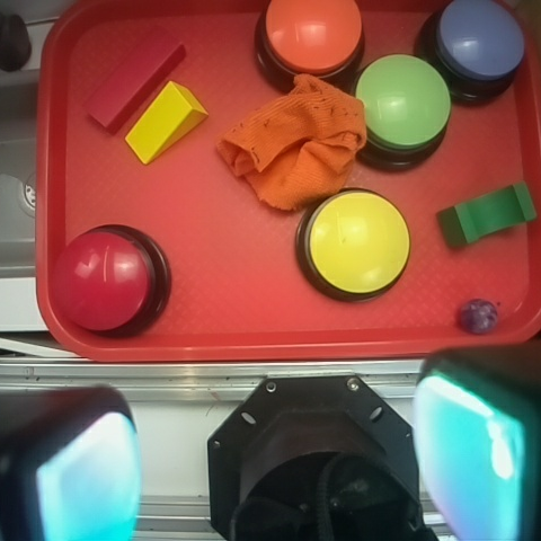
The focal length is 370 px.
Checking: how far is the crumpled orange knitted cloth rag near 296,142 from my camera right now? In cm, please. approximately 28.2 centimetres
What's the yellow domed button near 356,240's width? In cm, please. approximately 8.1 centimetres
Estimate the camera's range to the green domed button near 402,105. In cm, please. approximately 26.2 centimetres
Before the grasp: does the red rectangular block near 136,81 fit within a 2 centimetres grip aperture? no
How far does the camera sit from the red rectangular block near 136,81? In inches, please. approximately 11.1 inches
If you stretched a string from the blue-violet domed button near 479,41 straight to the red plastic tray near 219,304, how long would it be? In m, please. approximately 0.283 metres
